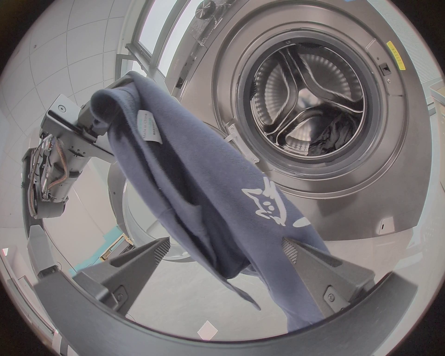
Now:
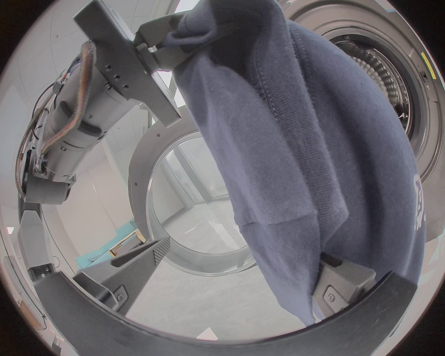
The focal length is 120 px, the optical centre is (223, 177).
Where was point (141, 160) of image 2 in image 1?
[115, 173]
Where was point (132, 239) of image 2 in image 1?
[120, 243]
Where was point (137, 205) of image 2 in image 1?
[117, 210]
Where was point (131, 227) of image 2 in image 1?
[119, 231]
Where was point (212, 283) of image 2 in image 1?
[195, 273]
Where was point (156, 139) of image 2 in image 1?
hidden
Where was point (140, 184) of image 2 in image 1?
[118, 193]
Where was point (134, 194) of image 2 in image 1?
[114, 201]
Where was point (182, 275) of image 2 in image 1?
[170, 270]
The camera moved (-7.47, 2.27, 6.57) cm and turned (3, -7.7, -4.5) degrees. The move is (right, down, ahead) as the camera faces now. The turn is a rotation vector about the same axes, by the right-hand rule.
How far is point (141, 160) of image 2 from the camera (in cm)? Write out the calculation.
Match in image 1: (115, 173)
Lens distortion: too large to triangulate
Depth ≈ 24.8 cm
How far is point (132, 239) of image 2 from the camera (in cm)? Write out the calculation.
Match in image 1: (120, 243)
Lens distortion: too large to triangulate
Depth ≈ 193.8 cm
